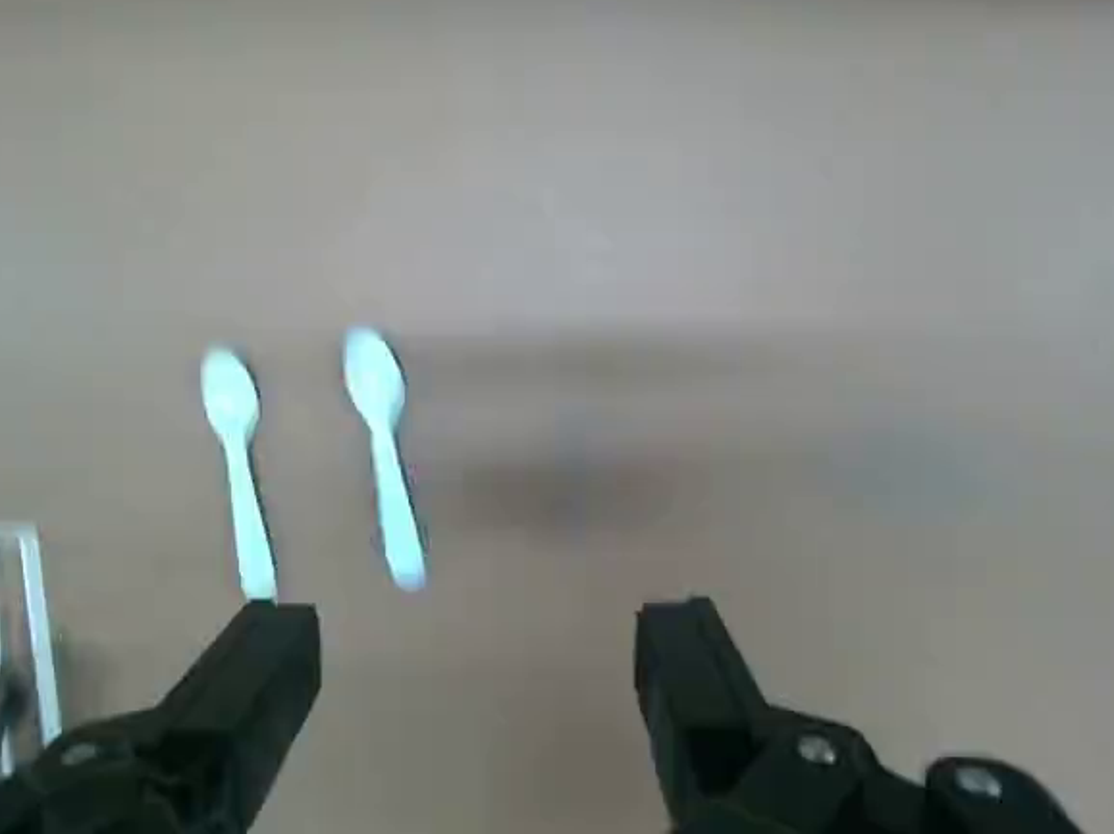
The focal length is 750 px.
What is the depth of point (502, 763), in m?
0.479
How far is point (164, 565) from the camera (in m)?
0.473
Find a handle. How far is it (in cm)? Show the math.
Position in the image: (401, 540)
Edges: (385, 432), (410, 590)
Size in the image = √((410 − 385)² + (590 − 432)²) = 160 px
Actual size ≈ 10.2 cm
Depth = focal length × actual size / size in the image = 750 × 10.2 / 160 = 47.8 cm
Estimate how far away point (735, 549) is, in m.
0.458
